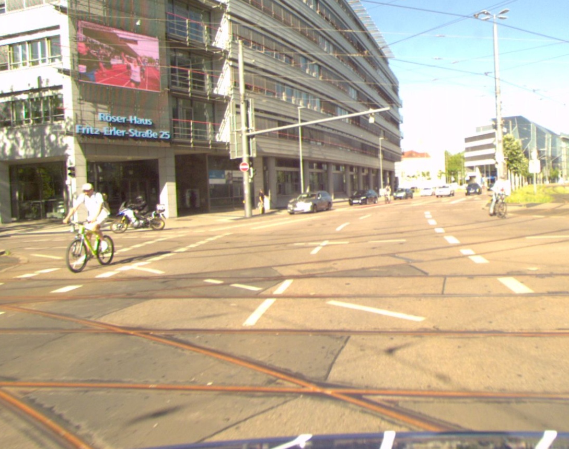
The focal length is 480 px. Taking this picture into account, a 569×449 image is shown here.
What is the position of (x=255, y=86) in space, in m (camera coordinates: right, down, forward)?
(-1.80, -10.36, 36.53)

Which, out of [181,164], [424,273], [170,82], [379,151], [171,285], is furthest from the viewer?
[379,151]

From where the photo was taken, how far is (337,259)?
435 inches

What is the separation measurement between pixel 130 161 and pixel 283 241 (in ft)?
79.4

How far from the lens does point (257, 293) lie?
8.18 meters

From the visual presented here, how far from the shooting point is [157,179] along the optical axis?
38.4m

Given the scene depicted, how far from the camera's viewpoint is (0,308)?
862 cm

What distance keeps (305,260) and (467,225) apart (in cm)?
802

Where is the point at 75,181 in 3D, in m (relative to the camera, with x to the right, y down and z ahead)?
(-10.73, -2.40, 28.78)

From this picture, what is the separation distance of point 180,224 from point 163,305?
20616 millimetres

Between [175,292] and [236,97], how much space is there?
2804 centimetres

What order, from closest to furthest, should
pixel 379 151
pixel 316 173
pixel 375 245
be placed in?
pixel 375 245, pixel 316 173, pixel 379 151

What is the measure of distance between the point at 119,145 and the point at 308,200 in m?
11.6

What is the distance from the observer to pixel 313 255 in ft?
39.1

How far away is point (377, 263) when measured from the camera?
10254 mm

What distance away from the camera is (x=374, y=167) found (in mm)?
66390

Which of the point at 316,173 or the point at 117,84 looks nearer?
the point at 117,84

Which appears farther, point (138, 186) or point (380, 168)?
point (380, 168)

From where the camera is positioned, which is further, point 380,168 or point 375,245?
point 380,168

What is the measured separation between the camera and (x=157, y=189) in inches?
1515

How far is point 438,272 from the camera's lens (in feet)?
27.9

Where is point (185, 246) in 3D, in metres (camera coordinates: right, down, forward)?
(-2.76, 0.62, 15.50)

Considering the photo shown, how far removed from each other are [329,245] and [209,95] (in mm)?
22255
